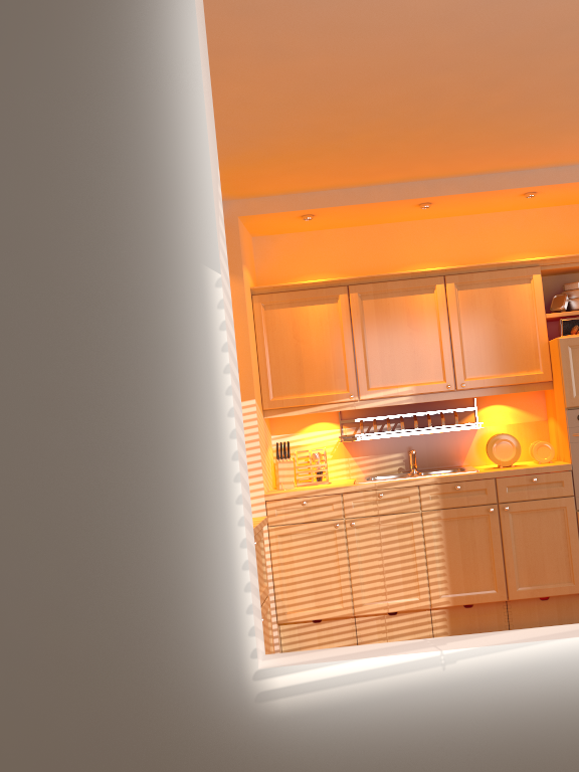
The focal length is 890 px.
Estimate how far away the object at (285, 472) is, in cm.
547.0
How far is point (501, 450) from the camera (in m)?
5.418
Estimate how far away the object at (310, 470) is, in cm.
562.8
